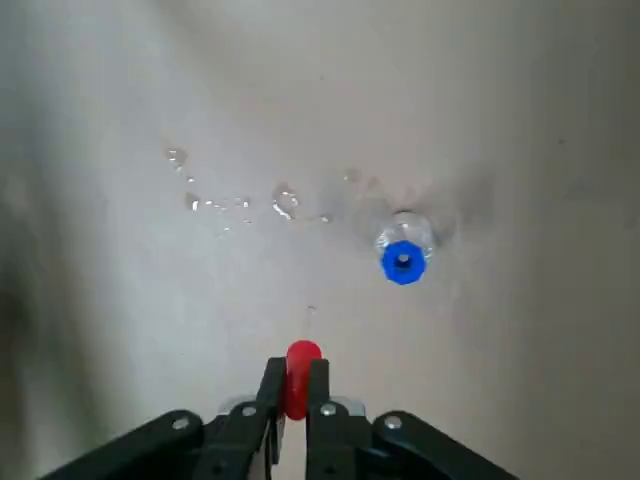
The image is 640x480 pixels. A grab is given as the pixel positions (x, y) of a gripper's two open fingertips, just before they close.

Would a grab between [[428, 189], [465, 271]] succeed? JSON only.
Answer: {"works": false, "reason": "misses"}

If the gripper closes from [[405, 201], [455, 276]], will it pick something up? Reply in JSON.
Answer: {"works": false, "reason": "slips"}

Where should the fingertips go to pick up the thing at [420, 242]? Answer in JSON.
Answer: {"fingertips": [[373, 243], [439, 250]]}

